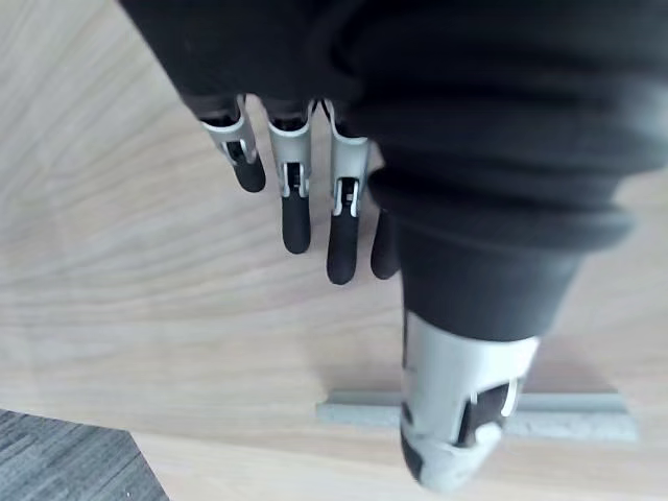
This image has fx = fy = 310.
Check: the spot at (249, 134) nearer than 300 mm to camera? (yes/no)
yes
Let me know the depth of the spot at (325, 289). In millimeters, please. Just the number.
225
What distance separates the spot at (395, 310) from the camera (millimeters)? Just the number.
211
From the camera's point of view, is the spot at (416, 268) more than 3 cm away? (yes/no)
yes
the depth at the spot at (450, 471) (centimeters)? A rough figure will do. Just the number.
8
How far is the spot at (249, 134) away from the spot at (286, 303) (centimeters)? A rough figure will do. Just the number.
14
